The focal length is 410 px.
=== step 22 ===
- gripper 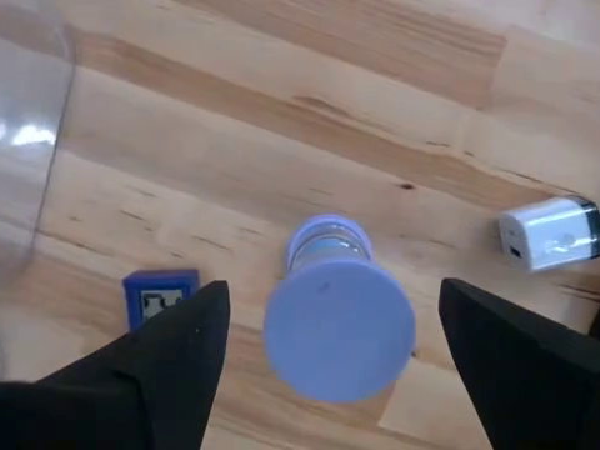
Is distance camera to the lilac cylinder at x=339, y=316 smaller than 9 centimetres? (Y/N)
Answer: N
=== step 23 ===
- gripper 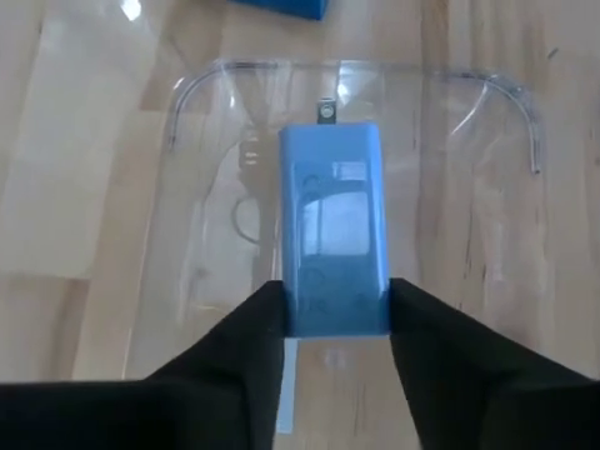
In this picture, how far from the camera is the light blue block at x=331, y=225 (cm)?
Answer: 10.1 centimetres
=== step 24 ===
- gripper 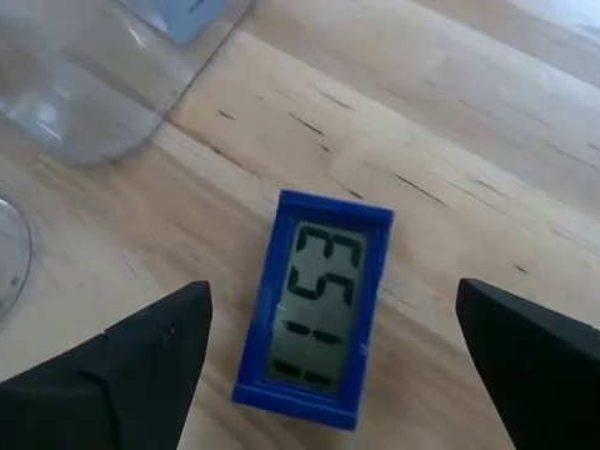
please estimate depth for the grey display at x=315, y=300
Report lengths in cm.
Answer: 11.7 centimetres
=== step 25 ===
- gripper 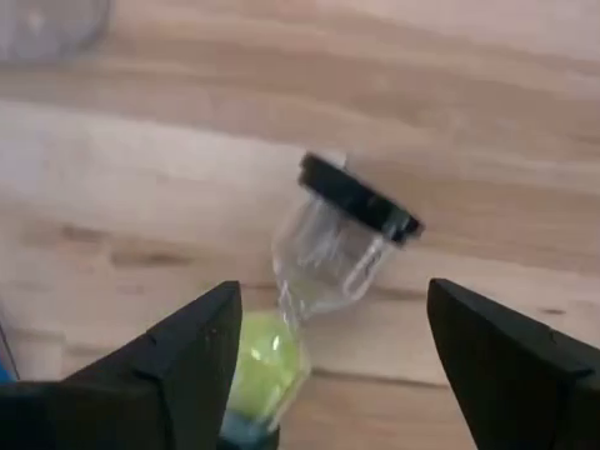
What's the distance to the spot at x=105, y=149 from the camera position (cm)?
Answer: 15.6 centimetres
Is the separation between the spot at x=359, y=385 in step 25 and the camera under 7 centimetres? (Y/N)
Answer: N
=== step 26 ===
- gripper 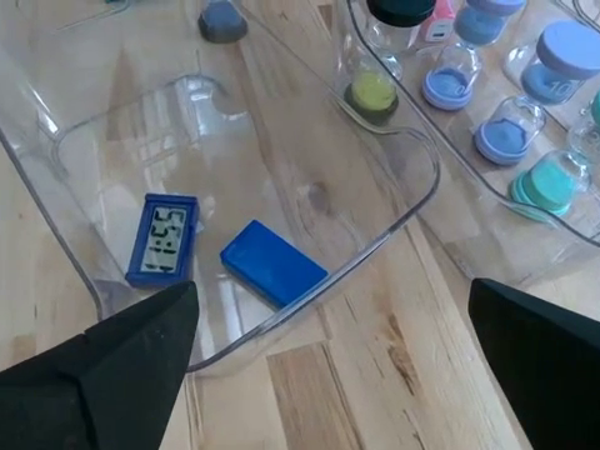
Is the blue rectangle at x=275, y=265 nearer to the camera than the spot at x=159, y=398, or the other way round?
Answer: The spot at x=159, y=398
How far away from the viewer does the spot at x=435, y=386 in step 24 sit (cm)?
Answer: 11.8 centimetres
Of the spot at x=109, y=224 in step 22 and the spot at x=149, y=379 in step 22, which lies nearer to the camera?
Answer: The spot at x=149, y=379 in step 22
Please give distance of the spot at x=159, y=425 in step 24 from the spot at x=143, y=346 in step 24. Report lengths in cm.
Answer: 1.8 centimetres
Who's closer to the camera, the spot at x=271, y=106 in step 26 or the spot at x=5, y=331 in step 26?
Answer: The spot at x=5, y=331 in step 26
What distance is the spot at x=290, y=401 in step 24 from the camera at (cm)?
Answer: 10.8 centimetres
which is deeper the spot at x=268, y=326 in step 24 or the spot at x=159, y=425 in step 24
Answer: The spot at x=268, y=326 in step 24
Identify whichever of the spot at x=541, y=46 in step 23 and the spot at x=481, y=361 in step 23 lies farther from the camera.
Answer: The spot at x=541, y=46 in step 23
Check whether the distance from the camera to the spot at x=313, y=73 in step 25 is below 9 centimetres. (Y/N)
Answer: N
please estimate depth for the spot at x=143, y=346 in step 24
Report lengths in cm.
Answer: 6.9 centimetres
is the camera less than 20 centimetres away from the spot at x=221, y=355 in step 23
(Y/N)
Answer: Y
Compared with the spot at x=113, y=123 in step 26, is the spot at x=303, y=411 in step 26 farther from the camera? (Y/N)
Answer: N
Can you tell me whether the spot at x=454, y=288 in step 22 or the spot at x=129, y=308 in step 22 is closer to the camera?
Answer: The spot at x=454, y=288 in step 22
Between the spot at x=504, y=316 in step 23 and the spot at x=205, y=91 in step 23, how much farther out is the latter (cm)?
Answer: 2.6 centimetres
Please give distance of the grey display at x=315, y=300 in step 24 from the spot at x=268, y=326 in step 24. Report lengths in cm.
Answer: 1.5 centimetres
